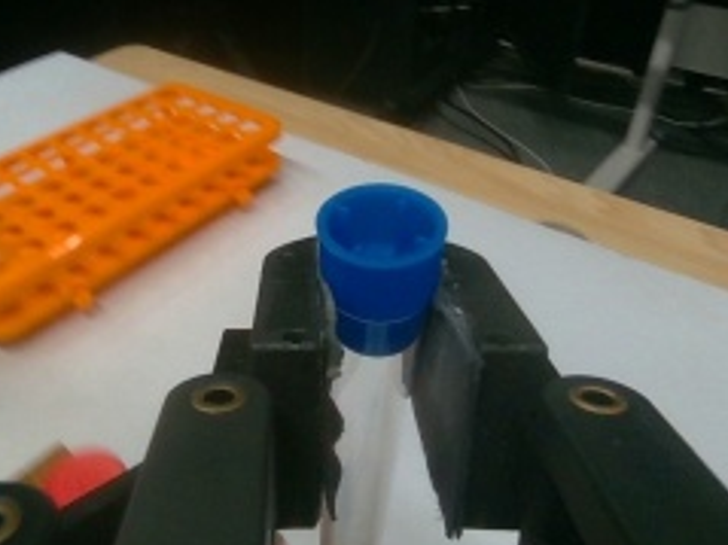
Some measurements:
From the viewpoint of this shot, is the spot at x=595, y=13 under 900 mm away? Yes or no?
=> no
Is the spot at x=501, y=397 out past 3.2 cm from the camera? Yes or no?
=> yes
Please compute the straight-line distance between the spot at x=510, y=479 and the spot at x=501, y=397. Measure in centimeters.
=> 1.2 cm
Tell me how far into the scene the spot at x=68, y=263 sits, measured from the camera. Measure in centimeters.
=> 35.8 cm
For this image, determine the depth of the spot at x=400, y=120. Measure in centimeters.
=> 184.1 cm
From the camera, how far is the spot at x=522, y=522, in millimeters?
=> 81 mm
